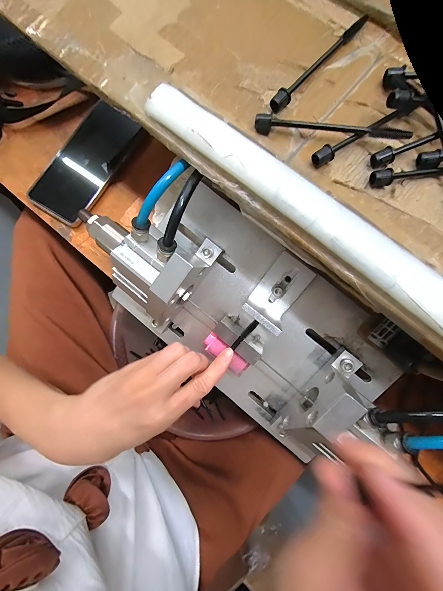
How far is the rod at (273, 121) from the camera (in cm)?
17.8
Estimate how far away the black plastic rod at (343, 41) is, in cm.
19.0
